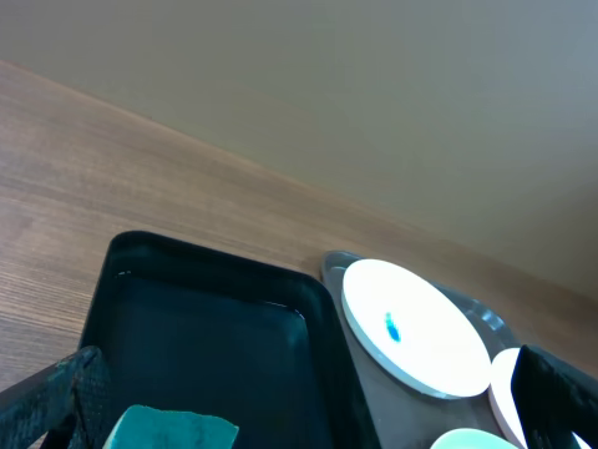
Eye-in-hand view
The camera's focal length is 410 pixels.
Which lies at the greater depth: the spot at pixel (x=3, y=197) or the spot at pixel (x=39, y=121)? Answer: the spot at pixel (x=39, y=121)
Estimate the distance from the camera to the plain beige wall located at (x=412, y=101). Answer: approximately 23.6 inches
